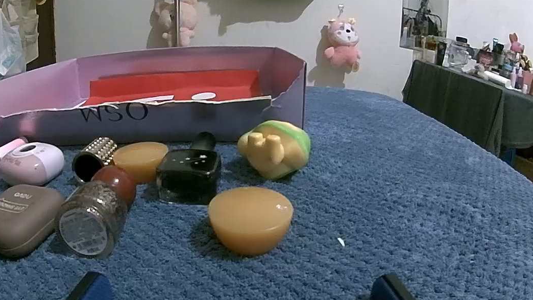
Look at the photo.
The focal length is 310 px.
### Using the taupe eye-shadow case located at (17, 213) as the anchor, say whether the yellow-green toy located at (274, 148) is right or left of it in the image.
Right

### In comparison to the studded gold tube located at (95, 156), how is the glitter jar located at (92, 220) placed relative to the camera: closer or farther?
Closer

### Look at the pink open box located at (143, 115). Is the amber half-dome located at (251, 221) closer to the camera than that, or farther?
Closer

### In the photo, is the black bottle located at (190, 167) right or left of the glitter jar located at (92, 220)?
Right

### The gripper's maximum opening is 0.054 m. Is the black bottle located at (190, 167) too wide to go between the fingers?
No

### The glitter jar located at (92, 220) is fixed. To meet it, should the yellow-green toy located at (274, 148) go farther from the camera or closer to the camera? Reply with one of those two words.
Closer

